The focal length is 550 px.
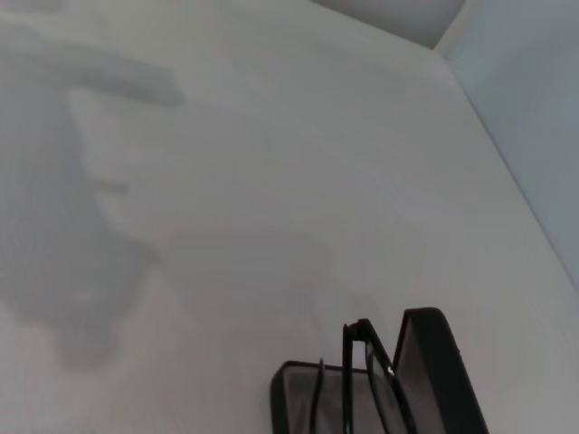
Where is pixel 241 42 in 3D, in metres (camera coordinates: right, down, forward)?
(-0.054, -0.174, 0.544)

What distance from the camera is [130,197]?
342 mm

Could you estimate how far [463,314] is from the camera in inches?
16.29

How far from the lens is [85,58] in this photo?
16.56 inches

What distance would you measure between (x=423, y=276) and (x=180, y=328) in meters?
0.203

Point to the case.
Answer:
[435,380]

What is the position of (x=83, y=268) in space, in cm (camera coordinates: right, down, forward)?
(-11.4, 2.7, 29.6)

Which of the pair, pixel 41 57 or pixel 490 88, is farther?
pixel 490 88

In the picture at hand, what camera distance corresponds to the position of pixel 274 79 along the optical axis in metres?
0.522

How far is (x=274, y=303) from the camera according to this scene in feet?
1.107

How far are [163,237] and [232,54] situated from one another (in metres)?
0.252

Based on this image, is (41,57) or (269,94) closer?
(41,57)

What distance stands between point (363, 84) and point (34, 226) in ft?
1.307

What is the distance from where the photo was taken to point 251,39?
21.93 inches

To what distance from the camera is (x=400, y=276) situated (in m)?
0.408

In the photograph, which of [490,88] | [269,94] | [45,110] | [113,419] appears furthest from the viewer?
[490,88]

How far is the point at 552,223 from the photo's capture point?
555 millimetres

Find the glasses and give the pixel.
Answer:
(348, 380)

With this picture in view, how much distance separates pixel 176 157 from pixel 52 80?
101mm
